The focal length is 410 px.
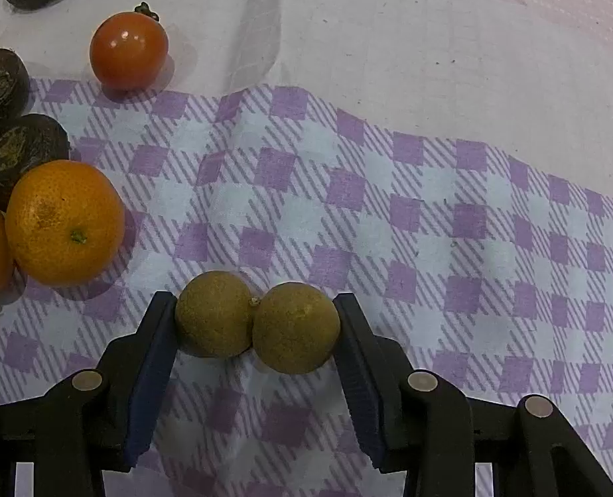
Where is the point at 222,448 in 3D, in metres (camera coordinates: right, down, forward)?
(-0.024, 0.064, 0.116)

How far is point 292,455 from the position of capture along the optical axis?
11.9 cm

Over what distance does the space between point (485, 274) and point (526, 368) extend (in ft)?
0.14

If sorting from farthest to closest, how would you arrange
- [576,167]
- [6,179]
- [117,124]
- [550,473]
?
[576,167] → [117,124] → [6,179] → [550,473]

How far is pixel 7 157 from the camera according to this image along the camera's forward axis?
0.11 m

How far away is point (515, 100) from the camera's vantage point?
168 millimetres

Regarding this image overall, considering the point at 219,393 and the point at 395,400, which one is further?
the point at 219,393

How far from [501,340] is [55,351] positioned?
15.7 centimetres

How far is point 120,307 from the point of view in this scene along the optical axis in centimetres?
12.3

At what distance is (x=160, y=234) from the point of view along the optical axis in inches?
5.16

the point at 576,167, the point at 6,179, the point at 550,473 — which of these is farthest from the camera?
the point at 576,167

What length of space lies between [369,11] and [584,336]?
17.7 cm

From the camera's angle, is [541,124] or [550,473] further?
[541,124]

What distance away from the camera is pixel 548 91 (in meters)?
0.17

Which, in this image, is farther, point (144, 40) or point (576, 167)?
point (576, 167)

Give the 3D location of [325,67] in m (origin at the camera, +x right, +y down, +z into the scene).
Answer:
(0.009, -0.073, 0.156)

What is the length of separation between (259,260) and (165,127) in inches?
2.48

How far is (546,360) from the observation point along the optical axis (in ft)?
0.46

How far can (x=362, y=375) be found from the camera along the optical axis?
89 mm

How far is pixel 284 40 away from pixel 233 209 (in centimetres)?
7.7

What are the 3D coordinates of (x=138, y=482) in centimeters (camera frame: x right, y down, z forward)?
(-5.1, 7.9, 11.0)

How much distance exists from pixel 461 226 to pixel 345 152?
52 millimetres

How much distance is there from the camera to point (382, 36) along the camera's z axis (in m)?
0.17
